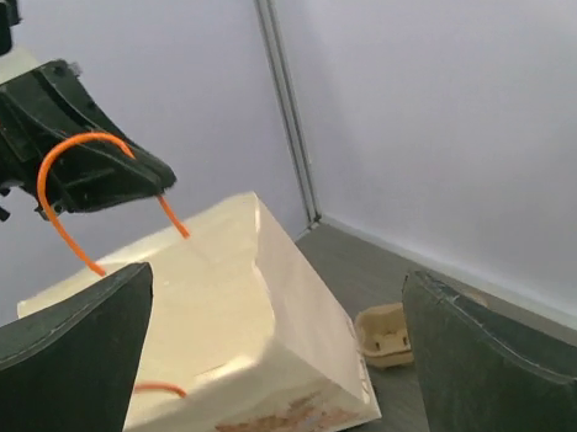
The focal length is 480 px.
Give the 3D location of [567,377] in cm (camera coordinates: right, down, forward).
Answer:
(3.8, 2.2, 6.5)

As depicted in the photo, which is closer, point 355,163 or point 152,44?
point 152,44

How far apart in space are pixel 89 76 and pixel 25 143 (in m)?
0.520

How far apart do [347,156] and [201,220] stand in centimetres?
73.0

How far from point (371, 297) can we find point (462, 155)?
312 millimetres

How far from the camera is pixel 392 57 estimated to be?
0.807 meters

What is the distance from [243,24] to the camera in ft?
3.104

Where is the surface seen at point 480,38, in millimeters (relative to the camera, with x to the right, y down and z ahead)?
(270, -250, 681)

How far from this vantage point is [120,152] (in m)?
0.321

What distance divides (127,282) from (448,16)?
70.5 centimetres

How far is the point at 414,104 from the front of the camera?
2.704 ft

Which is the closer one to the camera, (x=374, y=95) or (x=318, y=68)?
(x=374, y=95)

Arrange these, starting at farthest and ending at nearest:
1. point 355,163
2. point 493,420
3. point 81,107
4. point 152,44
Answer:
point 355,163 → point 152,44 → point 81,107 → point 493,420

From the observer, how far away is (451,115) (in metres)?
0.782

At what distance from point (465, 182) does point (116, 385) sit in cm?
80.0

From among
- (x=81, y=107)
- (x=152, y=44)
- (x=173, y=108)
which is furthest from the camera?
(x=173, y=108)

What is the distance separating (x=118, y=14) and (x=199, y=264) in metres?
0.626

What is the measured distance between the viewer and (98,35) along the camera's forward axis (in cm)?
77.4

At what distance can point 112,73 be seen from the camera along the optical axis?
2.648 ft

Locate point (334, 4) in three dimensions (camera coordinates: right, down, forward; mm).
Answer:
(80, -369, 841)

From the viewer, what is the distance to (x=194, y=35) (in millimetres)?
884

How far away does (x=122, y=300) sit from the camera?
122 mm

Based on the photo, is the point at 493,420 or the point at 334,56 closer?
the point at 493,420
